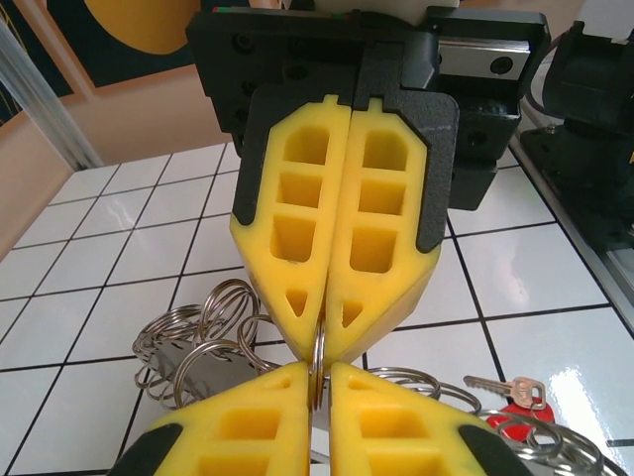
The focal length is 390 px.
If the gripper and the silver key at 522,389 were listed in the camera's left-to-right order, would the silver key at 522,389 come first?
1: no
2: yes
1
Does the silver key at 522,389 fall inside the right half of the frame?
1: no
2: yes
2
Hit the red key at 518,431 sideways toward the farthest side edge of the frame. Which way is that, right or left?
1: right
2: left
2
